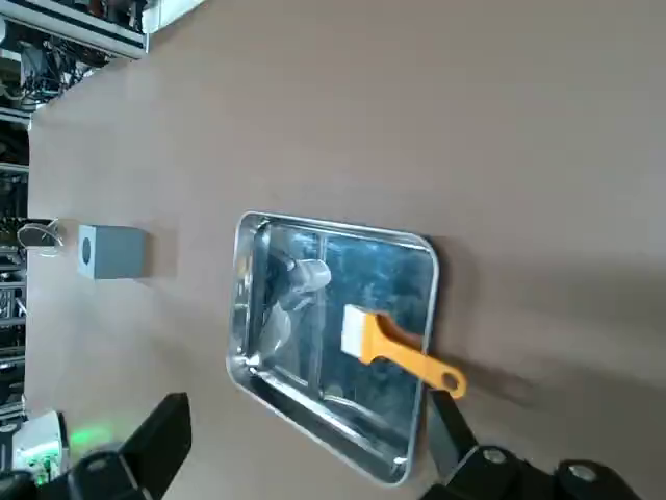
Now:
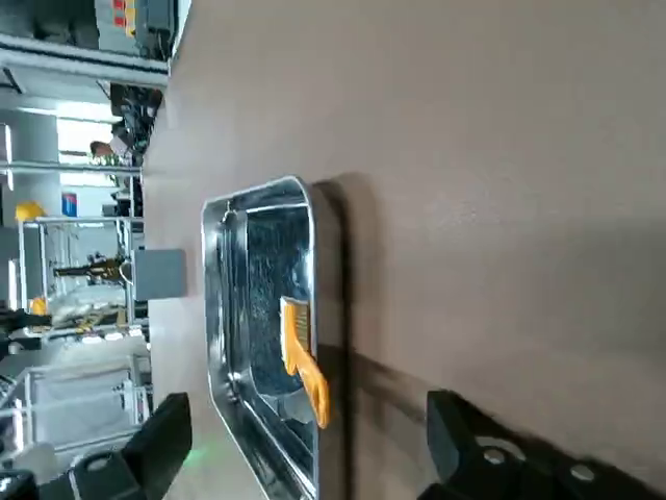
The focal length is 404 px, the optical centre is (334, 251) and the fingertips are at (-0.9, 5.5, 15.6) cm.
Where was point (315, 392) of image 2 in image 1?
[445, 376]
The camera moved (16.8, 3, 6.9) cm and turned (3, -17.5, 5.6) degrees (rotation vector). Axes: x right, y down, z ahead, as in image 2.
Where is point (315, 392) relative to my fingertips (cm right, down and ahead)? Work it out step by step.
Match in image 1: (445, 376)
Lens distortion: small
Corrected for the turn = (445, 376) rotated by (-3, 17.5, -5.6) degrees = (615, 401)
Disparity in x = 615 - 315 = 300 px
Pixels from centre = 615 - 334 = 281 px
Depth = (focal length * move right - pixels from centre * move ahead) / disparity = (404 * 16.8 - 281 * 6.9) / 300 = (6787.2 - 1938.9) / 300 = 4848.3 / 300 = 16.2 cm
Right of the camera = (x - centre x) * depth / focal length = (315 - 334) * 16.2 / 404 = -0.8 cm
Down from the camera = (y - centre y) * depth / focal length = (392 - 251) * 16.2 / 404 = 5.7 cm
Offset = (right, down, depth) - fingertips = (-0.8, 5.7, 16.2) - (-0.9, 5.5, 15.6) = (0.1, 0.2, 0.6) cm
Between the fingers? maybe
